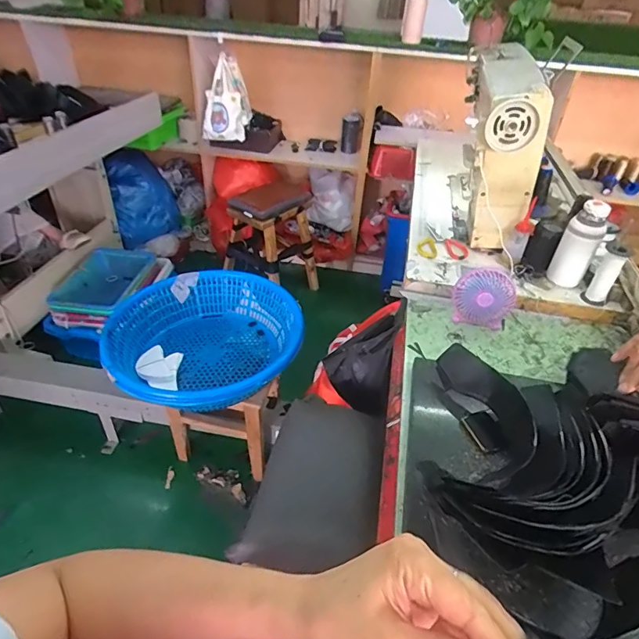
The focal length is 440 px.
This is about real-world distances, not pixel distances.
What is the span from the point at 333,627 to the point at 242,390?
84.1 centimetres

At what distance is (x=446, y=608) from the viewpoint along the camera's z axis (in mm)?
227

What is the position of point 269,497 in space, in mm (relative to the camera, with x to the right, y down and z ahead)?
(-103, 367, 908)

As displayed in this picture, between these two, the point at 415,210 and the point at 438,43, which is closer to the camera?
the point at 415,210

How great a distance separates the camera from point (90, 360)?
1.820 meters

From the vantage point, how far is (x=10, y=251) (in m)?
1.857

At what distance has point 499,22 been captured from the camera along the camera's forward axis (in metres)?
1.736

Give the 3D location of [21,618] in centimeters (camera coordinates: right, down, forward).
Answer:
(-19.4, 19.4, 28.7)

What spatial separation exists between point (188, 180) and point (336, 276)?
104.8 centimetres

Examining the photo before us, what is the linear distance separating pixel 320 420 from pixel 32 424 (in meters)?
1.261

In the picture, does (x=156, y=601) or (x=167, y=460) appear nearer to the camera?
(x=156, y=601)

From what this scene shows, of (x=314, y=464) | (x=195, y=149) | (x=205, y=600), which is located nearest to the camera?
(x=205, y=600)

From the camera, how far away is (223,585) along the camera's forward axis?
0.288 meters

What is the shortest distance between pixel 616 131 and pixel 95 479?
261.8cm

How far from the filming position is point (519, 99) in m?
0.934

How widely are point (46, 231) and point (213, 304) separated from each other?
1.011 metres

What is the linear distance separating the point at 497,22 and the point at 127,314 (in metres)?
1.766

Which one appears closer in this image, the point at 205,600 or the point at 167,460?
the point at 205,600

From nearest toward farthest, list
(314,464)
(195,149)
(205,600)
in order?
(205,600) < (314,464) < (195,149)

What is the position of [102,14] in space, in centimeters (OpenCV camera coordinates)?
(-96.9, -135.9, 196.3)

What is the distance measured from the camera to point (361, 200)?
224.1 centimetres

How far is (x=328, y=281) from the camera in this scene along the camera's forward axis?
94.54 inches

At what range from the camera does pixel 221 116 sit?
2.035 m
